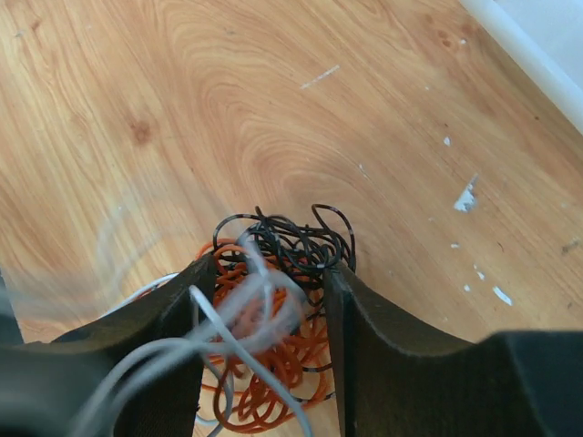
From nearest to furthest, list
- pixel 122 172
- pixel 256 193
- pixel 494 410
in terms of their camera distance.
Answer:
pixel 494 410
pixel 256 193
pixel 122 172

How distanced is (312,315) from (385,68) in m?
0.124

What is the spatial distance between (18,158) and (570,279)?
300mm

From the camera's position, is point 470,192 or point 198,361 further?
point 470,192

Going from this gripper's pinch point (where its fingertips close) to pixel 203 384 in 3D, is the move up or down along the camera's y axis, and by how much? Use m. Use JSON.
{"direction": "down", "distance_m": 0.056}

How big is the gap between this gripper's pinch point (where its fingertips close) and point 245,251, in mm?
19

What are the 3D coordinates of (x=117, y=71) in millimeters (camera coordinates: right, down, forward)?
(-106, -90, 236)

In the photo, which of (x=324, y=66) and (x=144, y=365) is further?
(x=324, y=66)

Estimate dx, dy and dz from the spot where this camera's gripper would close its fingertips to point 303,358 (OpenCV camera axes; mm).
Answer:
(13, 38, 11)

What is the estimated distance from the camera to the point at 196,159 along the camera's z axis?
0.208m

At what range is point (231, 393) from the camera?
0.154 metres

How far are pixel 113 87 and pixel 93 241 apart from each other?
0.095 metres

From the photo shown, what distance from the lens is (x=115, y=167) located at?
8.69 inches

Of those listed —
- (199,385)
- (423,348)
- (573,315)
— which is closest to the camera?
(423,348)

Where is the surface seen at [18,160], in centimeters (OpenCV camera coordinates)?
(-17.1, -3.6, 24.1)

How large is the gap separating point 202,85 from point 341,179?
0.098 metres

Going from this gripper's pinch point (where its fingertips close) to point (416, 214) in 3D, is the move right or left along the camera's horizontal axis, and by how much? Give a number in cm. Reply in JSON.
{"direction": "right", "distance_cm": 6.3}

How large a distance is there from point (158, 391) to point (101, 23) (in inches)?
9.93

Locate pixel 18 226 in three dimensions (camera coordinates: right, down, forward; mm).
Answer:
(-162, 5, 229)

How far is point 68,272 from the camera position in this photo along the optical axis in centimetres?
21.2

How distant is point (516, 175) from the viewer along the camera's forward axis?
0.548 feet

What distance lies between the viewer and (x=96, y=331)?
0.077m

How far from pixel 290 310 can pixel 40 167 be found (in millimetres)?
186

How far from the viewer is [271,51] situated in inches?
8.35

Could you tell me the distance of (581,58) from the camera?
135 millimetres

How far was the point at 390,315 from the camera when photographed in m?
0.090
